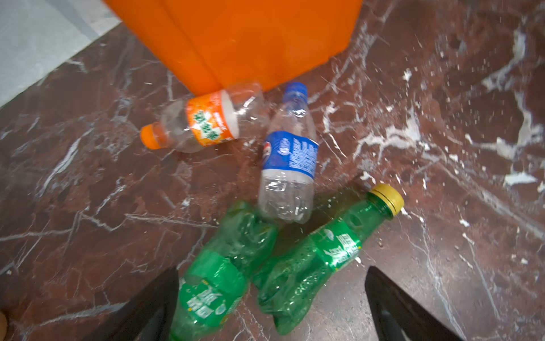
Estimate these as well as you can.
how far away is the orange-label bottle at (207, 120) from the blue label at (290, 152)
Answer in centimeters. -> 9.9 cm
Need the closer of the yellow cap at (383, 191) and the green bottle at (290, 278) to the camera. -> The green bottle
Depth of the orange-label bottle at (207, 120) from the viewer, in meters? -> 0.213 m
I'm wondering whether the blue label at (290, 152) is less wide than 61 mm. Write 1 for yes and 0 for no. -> 1
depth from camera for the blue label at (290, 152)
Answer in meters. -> 0.199 m
